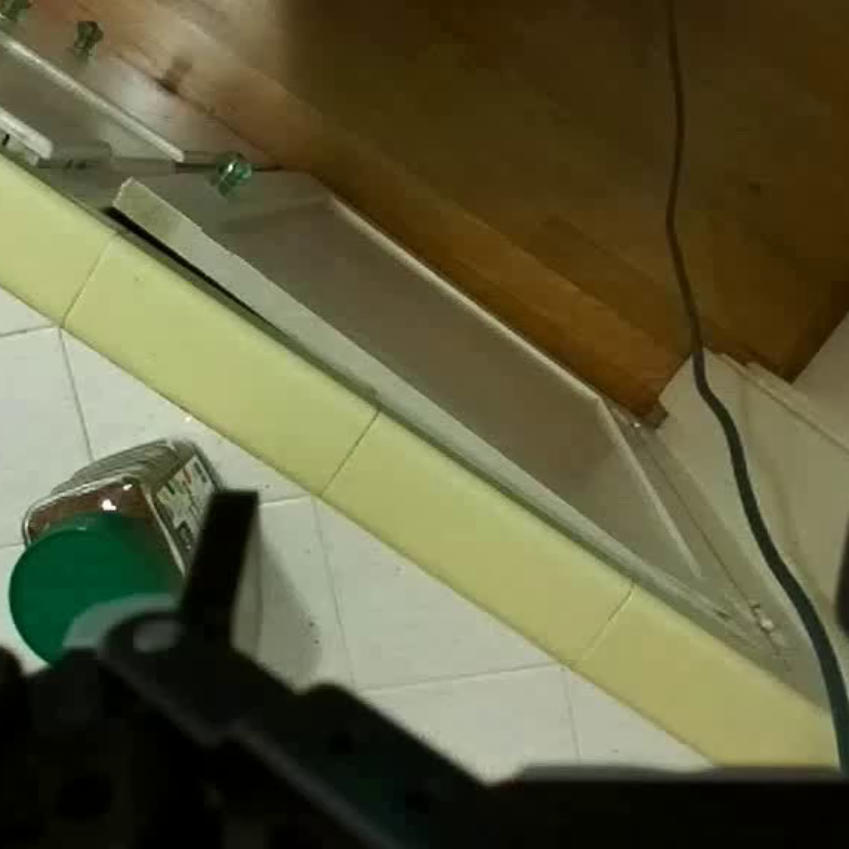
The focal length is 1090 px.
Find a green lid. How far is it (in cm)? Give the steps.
Location: (93, 564)
Edge pixels: (12, 614), (161, 541)
Apparent size = √((161 - 12)² + (614 - 541)²) = 166 px
Physical size ≈ 6.9 cm
Distance from the camera = focal length · physical size / apparent size = 1090 · 6.9 / 166 = 45.3 cm
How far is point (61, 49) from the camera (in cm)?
97.5
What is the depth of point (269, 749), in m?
0.090
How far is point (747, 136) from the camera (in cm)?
129.7
